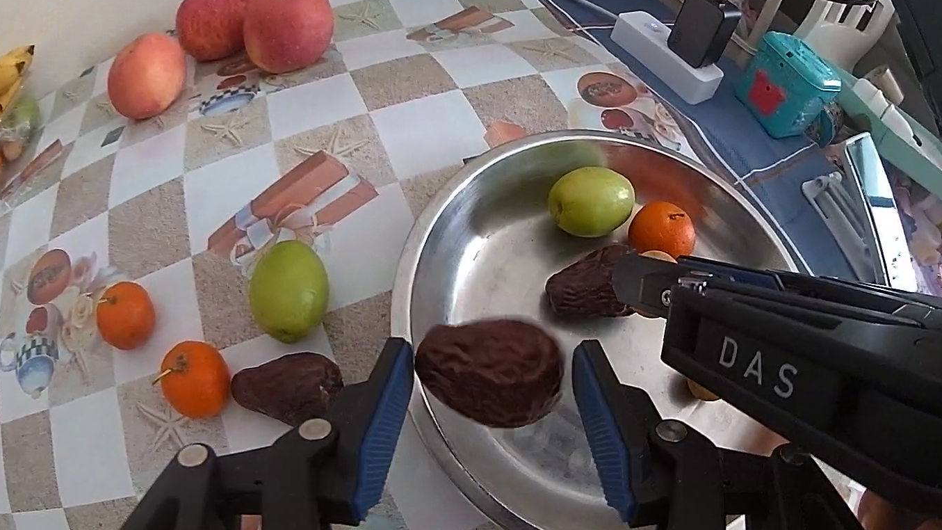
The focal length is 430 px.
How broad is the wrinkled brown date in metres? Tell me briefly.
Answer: It's about 0.040 metres across.
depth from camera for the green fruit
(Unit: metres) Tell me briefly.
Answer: The depth is 0.166 metres.
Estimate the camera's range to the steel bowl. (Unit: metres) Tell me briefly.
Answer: Approximately 0.140 metres.
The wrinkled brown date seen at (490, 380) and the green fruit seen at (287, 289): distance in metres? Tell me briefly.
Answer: About 0.106 metres apart.
